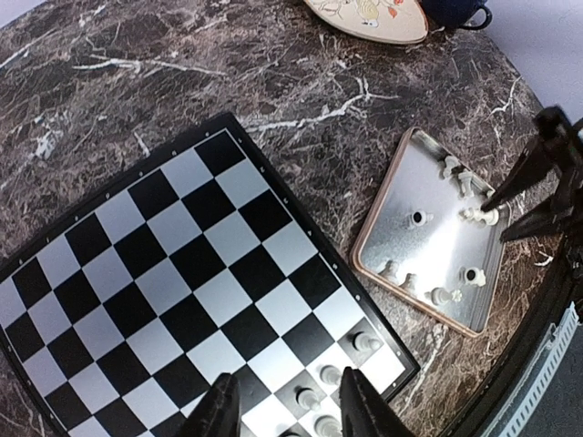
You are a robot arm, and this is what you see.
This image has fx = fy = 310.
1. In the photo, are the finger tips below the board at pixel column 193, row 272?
Yes.
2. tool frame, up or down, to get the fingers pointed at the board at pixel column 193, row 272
Down.
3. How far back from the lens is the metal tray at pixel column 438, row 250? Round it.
0.29m.
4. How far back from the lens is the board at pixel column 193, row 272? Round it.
0.22m.
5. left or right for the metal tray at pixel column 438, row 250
Right.
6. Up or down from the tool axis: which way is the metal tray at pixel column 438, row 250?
Down.
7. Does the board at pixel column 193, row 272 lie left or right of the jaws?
Left.
